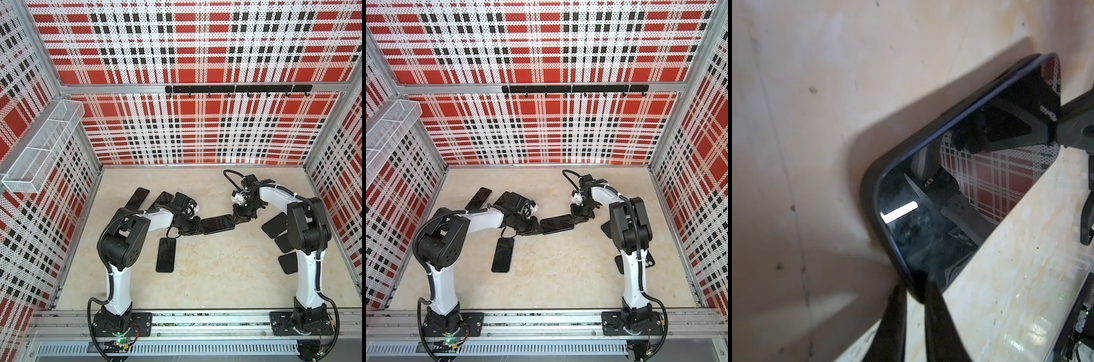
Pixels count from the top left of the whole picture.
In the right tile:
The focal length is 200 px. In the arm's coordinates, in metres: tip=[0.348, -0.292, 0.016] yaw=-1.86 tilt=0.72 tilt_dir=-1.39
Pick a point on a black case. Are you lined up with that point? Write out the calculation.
Black case: pixel (869, 194)
Where the gripper would land if lowered straight down: (913, 296)
Error right in the image ≈ -0.021 m
Error up in the image ≈ 0.049 m
Image right, in the arm's axes = (cos(yaw), sin(yaw)) = (cos(-1.86), sin(-1.86)) = (-0.285, -0.958)
Image up, in the arm's axes = (-sin(yaw), cos(yaw)) = (0.958, -0.285)
Move = error right × image right + error up × image up = -0.021 × (-0.285, -0.958) + 0.049 × (0.958, -0.285) = (0.053, 0.006) m
Target = tip + move = (0.348, -0.292) + (0.053, 0.006) = (0.401, -0.286) m
Distance to move = √(0.053² + 0.006²) = 0.053 m
Lined up (within 0.02 m)? 0.053 ≥ 0.02, so no
